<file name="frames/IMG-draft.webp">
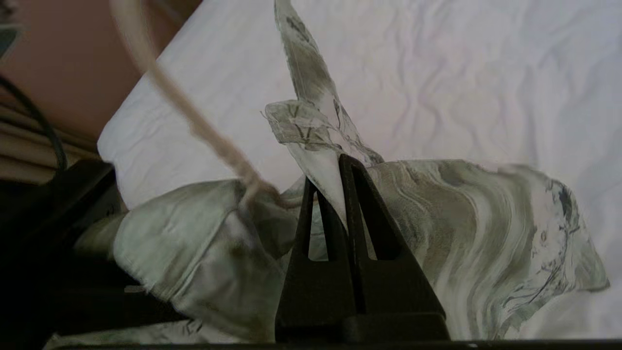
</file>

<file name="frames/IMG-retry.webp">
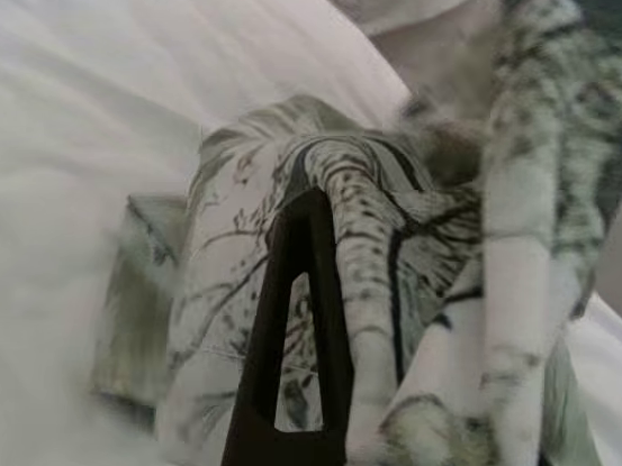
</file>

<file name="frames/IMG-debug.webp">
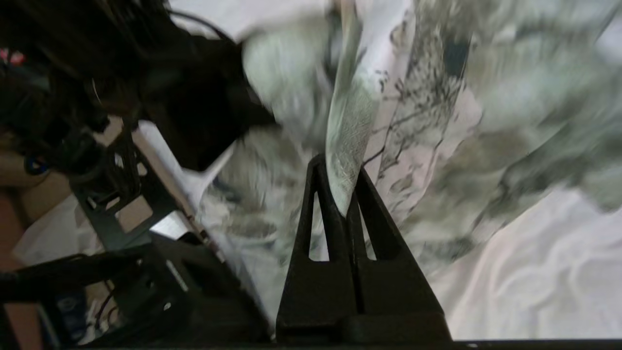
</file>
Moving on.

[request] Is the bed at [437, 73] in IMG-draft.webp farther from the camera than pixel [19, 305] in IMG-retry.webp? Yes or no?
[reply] yes
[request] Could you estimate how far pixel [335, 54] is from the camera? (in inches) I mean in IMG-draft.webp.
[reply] around 24.1 inches
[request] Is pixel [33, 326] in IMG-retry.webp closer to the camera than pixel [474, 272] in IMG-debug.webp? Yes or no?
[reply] yes
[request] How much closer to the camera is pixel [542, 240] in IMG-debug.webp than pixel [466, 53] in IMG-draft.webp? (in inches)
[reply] 3.7 inches
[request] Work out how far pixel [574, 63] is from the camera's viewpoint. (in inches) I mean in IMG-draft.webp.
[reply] around 16.9 inches
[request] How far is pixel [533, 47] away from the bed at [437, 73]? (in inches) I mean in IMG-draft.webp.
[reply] around 5.3 inches
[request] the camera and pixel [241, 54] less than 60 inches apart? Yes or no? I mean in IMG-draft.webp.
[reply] yes
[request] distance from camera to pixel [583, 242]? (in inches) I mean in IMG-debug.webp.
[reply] around 15.4 inches
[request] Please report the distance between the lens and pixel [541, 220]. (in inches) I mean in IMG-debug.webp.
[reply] around 16.0 inches
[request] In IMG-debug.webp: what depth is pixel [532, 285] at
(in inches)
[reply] around 16.5 inches
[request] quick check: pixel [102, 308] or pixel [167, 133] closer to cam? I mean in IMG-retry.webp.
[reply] pixel [102, 308]
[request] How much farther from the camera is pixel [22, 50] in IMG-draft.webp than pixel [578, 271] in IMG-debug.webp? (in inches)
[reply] 29.7 inches
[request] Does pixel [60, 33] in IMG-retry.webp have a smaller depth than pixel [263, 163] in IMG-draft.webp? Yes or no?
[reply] yes
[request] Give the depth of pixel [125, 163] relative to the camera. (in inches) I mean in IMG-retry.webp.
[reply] around 16.8 inches
